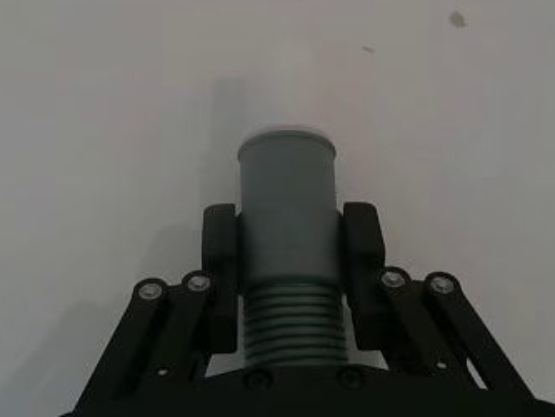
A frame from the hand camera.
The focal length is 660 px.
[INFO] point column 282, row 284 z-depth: 15 cm.
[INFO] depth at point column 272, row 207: 16 cm.
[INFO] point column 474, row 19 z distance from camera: 20 cm.
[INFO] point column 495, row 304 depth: 16 cm.
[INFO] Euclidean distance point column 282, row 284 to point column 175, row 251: 4 cm.
